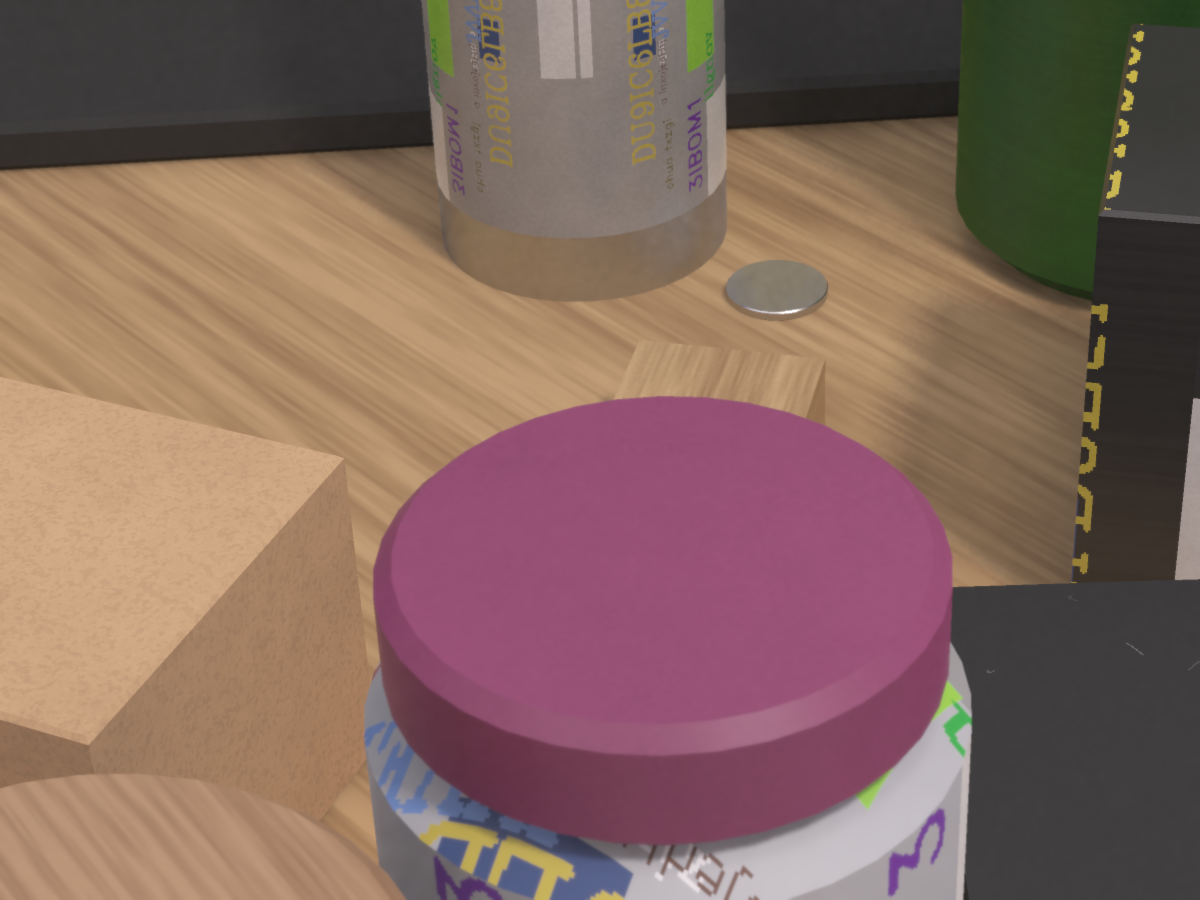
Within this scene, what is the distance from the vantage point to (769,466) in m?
0.280

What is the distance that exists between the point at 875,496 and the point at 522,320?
0.277 meters

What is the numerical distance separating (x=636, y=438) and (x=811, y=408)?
0.671 feet

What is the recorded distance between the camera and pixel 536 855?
0.258 metres

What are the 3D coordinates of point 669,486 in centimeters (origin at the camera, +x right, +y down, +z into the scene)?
(0.7, 0.4, 27.7)

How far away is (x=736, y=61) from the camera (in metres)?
0.610

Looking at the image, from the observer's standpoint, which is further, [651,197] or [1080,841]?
[651,197]

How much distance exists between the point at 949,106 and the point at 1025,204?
0.077m

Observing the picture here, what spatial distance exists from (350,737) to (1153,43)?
17.8 centimetres

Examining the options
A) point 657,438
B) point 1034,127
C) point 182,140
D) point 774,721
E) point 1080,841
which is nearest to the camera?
point 774,721

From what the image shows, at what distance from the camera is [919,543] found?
0.879ft

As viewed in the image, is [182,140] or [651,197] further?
[182,140]

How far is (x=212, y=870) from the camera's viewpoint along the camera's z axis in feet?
0.834

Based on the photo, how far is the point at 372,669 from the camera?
458 millimetres

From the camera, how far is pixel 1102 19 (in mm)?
502

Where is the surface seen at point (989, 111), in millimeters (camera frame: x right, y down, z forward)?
(77, -67, 534)

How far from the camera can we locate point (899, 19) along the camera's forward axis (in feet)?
2.047
